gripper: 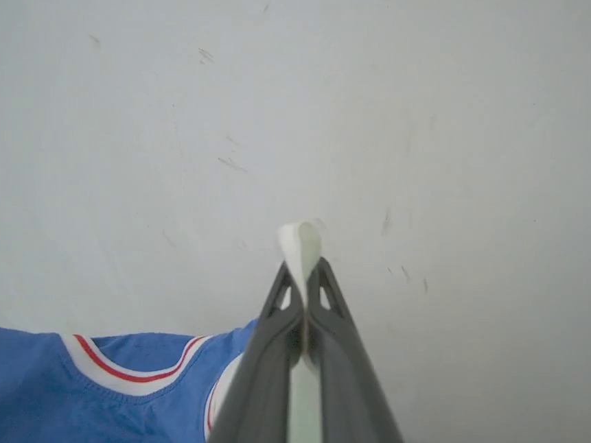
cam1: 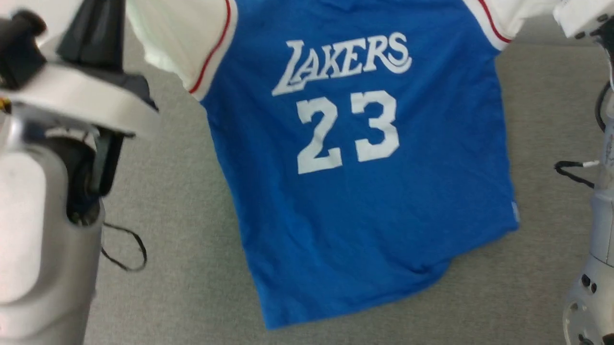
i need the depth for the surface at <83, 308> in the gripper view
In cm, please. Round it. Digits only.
58

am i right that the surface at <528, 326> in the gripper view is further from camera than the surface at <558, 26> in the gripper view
Yes

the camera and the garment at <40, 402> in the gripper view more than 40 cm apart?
No

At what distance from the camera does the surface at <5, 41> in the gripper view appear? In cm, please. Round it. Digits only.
37

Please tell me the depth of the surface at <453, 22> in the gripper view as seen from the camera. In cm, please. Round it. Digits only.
21

